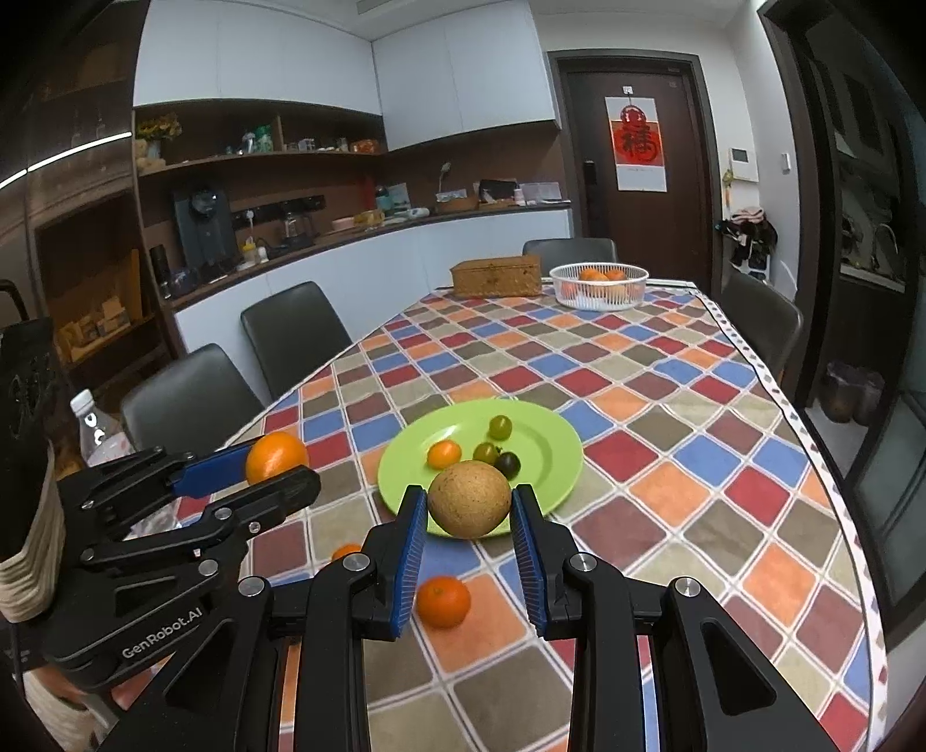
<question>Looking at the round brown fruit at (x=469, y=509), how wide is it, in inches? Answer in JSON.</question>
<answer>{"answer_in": 1.1}</answer>
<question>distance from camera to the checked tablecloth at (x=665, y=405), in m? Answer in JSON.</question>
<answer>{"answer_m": 0.424}</answer>
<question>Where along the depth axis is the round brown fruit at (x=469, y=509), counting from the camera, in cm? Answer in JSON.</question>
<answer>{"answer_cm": 10.7}</answer>
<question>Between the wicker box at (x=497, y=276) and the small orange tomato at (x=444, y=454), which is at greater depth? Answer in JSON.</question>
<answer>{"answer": "wicker box"}</answer>
